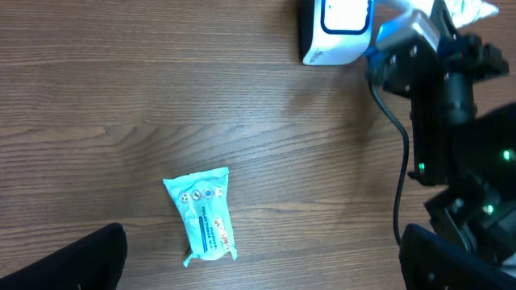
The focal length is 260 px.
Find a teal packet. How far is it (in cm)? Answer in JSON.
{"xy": [197, 189], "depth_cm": 35.0}
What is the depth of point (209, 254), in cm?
34.3
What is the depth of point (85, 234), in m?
0.337
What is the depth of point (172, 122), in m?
0.366
